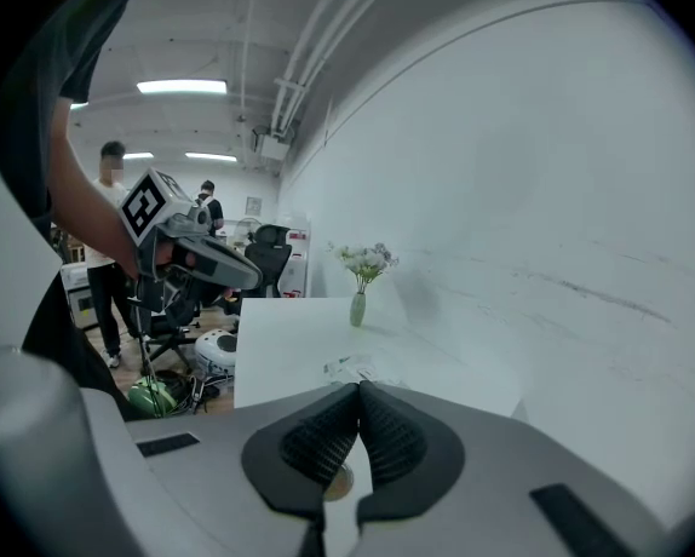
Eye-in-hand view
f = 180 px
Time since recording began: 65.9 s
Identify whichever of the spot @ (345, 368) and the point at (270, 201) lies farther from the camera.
The point at (270, 201).
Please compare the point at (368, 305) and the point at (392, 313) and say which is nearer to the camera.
The point at (392, 313).
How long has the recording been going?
65.9 s
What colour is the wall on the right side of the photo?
White
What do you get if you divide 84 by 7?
Dividing 84 by 7 gives 12.
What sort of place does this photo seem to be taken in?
It looks like an indoor workshop or lab with office chairs and equipment.
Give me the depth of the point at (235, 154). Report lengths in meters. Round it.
4.1 m.
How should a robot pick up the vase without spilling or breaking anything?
Grip the body of the vase gently and keep it upright while lifting slowly.
